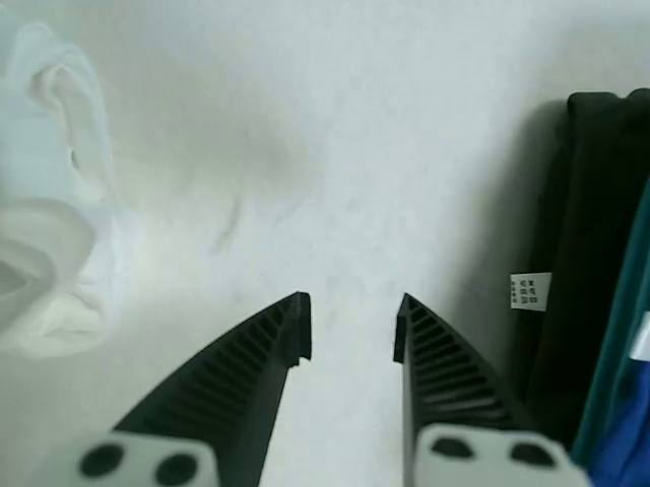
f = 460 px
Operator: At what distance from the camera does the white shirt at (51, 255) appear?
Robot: 17.0 cm
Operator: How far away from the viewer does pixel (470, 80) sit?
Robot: 17.5 cm
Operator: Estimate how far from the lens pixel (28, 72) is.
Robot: 16.1 cm
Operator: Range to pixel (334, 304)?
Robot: 18.2 cm
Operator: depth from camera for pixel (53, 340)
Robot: 17.4 cm
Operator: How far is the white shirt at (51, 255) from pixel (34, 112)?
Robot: 5.1 cm
